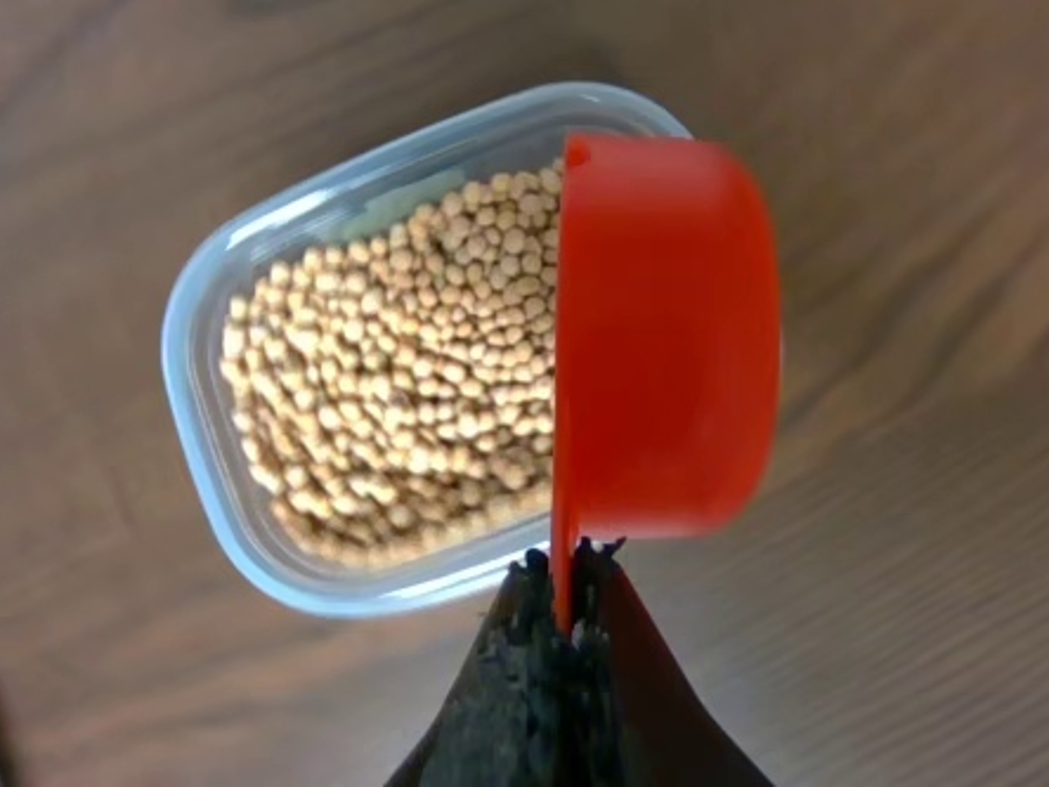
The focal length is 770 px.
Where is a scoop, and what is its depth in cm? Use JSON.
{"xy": [665, 353], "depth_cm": 9.0}
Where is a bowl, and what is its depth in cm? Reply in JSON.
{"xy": [502, 138], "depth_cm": 21.5}
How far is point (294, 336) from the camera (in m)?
0.225
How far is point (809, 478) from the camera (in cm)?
26.2
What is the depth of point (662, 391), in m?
0.090
